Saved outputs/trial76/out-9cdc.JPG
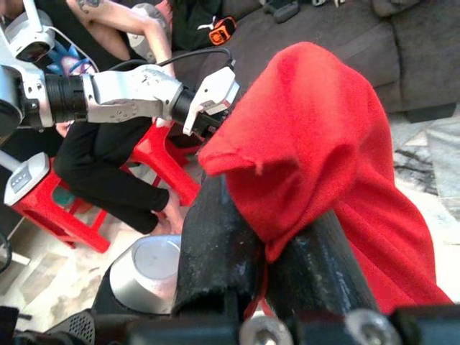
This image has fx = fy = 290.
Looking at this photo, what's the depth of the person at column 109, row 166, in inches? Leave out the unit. 42.5
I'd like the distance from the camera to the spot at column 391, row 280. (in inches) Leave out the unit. 4.3
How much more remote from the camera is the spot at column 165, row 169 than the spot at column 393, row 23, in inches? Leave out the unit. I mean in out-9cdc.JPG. 14.6
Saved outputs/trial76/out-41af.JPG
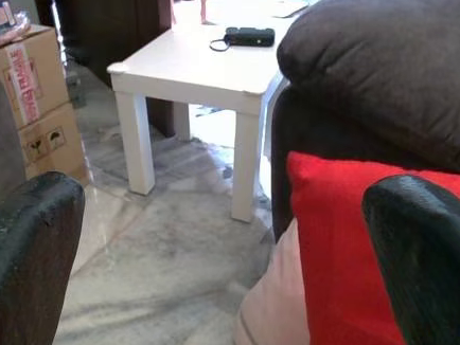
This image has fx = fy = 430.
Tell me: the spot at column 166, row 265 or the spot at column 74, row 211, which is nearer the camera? spot at column 74, row 211
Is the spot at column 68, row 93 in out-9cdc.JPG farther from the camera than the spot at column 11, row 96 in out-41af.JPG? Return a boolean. False
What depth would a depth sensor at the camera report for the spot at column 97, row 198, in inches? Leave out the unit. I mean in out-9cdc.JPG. 44.0
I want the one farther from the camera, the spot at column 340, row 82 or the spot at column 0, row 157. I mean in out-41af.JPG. spot at column 0, row 157
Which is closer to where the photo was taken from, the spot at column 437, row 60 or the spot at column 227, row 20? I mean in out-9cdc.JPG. spot at column 437, row 60
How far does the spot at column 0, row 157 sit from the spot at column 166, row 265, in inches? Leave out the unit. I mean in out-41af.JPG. 16.2
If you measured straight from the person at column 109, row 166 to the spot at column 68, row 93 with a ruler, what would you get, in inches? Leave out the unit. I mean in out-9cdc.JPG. 30.9
